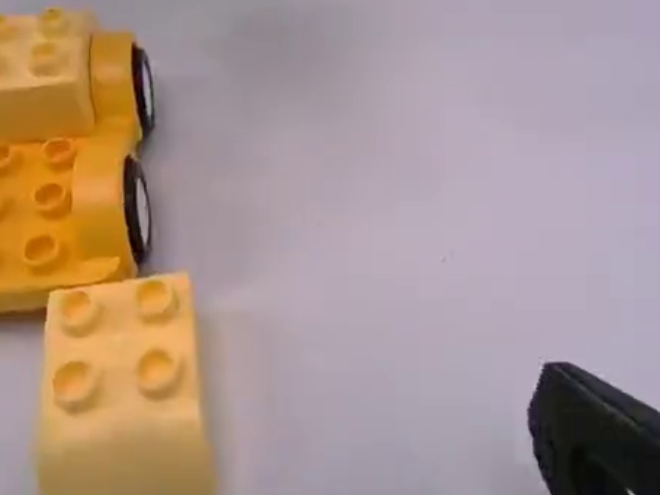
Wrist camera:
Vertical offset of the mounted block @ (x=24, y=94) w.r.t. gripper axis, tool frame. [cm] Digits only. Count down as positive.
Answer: -2.8
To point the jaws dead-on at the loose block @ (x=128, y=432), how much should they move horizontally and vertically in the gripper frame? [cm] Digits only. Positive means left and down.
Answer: (2.6, 2.0)
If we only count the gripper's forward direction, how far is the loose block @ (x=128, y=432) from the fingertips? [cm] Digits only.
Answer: 1.0
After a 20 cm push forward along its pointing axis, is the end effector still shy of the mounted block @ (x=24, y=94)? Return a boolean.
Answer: false
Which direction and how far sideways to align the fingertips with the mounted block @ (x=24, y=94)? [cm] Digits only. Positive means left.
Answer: 6.2
